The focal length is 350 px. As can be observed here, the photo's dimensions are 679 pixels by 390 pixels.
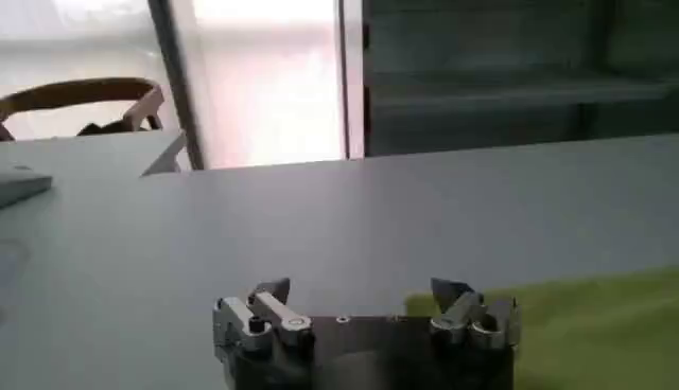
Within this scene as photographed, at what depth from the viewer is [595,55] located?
4.254 feet

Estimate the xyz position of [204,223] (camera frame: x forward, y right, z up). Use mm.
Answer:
(347, -135, -23)

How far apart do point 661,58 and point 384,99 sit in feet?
2.894

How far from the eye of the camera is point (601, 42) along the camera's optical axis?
1275mm

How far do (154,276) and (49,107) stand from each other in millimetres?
1537

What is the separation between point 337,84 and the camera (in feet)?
4.887

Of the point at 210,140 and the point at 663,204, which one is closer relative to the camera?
the point at 663,204

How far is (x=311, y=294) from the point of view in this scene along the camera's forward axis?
254mm

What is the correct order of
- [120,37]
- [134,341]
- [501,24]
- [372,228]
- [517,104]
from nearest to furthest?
[134,341]
[372,228]
[517,104]
[501,24]
[120,37]

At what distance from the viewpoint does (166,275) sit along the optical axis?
280mm

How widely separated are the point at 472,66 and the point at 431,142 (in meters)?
0.319

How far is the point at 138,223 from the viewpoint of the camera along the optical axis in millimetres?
353

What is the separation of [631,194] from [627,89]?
3.001 feet

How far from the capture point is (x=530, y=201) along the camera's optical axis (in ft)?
1.160

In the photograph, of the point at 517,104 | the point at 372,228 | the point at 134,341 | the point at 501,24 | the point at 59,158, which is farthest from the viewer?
the point at 501,24

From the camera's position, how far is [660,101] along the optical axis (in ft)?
3.534

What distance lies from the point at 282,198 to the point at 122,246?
15.8 centimetres

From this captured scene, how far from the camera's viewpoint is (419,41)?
1255 millimetres

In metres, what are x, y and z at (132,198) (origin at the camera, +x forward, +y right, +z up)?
(0.401, -0.240, 0.001)

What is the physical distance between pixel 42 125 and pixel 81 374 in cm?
172.2

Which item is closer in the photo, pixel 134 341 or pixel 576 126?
pixel 134 341

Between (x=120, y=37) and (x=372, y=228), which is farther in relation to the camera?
(x=120, y=37)

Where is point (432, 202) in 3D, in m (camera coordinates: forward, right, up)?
(0.361, 0.094, -0.004)
